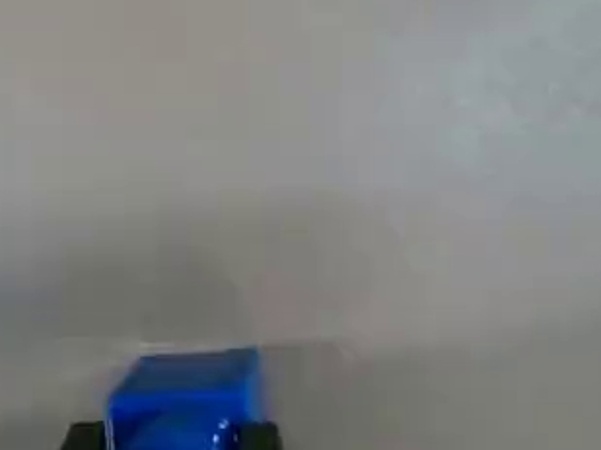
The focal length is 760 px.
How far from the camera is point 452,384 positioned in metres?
0.192

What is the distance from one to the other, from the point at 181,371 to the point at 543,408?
8.9cm

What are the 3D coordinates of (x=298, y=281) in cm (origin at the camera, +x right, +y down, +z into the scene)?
(-0.1, 1.4, 19.1)

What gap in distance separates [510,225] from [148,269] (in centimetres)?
9.1

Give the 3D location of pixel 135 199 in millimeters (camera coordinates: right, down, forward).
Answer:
(-43, -7, 191)

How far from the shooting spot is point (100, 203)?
0.191 metres

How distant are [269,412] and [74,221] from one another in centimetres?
7.0

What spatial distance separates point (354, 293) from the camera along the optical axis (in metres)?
0.191

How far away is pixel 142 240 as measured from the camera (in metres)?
0.191

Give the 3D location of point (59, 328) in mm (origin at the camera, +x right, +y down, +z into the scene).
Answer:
(-63, 27, 193)

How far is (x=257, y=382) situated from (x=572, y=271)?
0.081 meters

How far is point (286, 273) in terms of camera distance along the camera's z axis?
19.1 centimetres

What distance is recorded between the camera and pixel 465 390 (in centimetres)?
19.2

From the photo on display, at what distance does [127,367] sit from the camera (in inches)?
7.59

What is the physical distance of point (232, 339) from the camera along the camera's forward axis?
192 mm

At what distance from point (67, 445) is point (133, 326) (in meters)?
0.059

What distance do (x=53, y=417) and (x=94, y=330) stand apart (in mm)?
26

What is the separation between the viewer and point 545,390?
192mm
